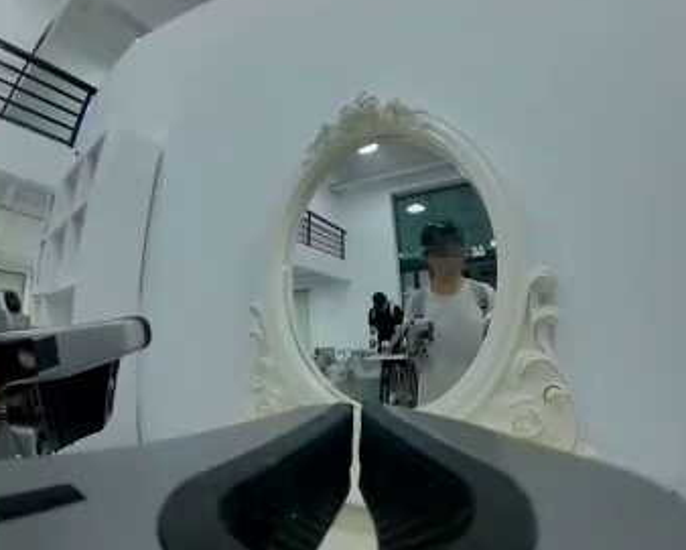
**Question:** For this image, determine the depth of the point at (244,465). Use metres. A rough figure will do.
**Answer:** 0.07 m

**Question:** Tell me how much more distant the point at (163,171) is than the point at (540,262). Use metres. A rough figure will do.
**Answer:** 0.70 m

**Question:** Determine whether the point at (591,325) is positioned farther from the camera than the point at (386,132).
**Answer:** no

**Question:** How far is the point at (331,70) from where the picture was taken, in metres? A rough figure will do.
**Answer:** 0.75 m

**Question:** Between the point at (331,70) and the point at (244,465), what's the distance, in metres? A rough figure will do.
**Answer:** 0.91 m

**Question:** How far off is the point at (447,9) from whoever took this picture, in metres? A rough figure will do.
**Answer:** 0.59 m

